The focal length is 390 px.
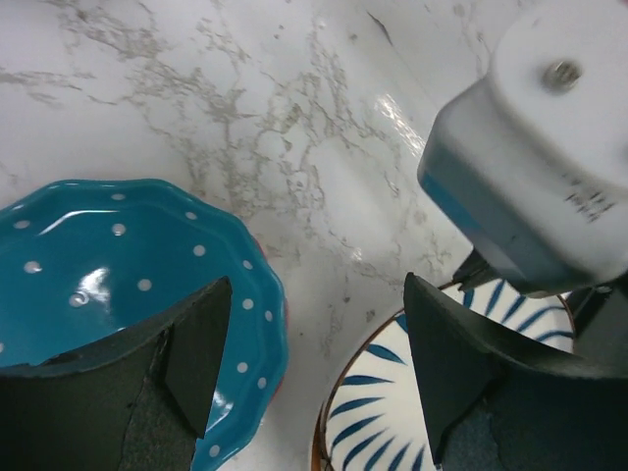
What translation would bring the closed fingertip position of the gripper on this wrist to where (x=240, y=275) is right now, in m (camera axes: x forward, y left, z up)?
(0.107, 0.051, -0.007)

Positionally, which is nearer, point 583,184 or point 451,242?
point 583,184

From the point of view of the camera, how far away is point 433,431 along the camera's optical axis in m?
0.11

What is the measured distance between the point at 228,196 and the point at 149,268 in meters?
0.08

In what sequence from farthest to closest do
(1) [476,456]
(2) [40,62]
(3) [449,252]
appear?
(3) [449,252] > (2) [40,62] > (1) [476,456]

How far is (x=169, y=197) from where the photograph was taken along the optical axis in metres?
0.23

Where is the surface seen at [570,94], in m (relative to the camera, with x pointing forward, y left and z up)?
(0.063, -0.041, 0.023)

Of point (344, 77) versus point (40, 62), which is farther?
point (344, 77)

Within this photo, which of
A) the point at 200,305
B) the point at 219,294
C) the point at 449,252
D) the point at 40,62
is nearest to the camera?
the point at 200,305

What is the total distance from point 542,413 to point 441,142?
1.90 inches

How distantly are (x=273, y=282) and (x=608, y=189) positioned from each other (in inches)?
8.32

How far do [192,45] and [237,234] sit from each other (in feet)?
0.48

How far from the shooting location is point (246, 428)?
0.813 ft

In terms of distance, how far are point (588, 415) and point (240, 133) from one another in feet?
0.89

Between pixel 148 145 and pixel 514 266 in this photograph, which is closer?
pixel 514 266

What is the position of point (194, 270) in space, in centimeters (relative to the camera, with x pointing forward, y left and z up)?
(24.6, 8.0, -2.1)

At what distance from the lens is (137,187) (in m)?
0.22

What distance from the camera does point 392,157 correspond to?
0.32m

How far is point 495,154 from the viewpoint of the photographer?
0.07 meters

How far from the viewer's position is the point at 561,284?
6.7 centimetres

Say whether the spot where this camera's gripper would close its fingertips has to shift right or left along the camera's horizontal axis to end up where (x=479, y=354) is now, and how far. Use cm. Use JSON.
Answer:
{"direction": "right", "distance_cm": 3.4}

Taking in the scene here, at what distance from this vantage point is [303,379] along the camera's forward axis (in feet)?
0.97

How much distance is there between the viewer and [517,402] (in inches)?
2.48

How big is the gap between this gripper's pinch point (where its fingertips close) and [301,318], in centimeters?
15.4

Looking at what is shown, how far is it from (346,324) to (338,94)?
184 millimetres

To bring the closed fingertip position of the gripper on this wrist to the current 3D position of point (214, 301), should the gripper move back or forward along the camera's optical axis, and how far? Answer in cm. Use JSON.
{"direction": "back", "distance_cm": 2.3}

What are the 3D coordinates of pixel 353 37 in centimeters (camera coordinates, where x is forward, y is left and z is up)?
(31.4, -2.8, 16.4)
